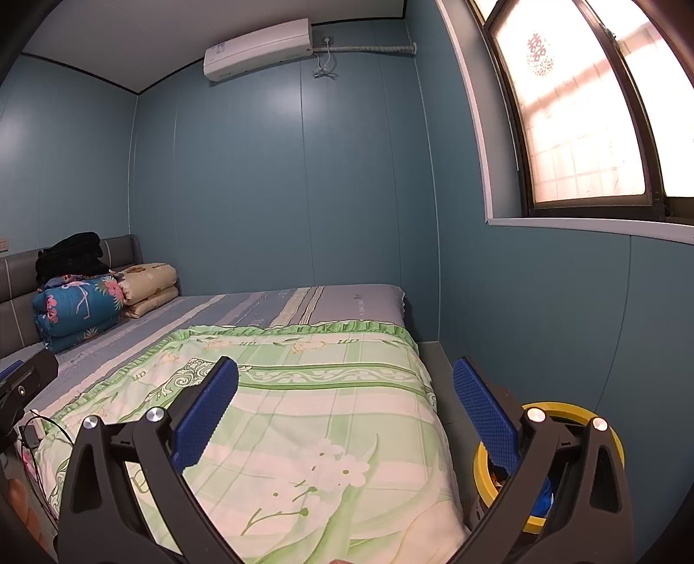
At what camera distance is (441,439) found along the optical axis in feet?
1.279

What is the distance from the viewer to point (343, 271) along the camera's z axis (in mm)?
1796

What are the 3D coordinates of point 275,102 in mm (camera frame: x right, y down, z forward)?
(-526, -1324, 1591)

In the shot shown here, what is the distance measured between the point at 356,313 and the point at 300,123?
4.461ft

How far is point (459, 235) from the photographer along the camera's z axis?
131.5cm

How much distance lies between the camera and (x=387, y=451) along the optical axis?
1.198 feet

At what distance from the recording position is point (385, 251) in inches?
68.48

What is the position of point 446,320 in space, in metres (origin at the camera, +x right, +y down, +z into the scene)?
(0.647, 0.246, 1.649)

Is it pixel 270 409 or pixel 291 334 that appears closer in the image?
pixel 270 409

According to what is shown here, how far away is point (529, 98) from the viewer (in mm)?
487

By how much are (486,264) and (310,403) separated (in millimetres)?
881

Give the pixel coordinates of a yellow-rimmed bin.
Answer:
(568,410)

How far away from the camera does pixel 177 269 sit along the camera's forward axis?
6.316 feet

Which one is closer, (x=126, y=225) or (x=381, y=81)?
(x=381, y=81)

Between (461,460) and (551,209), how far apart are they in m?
0.935

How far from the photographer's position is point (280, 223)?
1.773 m

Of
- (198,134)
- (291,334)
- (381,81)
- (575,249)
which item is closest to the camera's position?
(575,249)

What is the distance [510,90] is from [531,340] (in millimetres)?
786

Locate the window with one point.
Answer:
(577, 113)
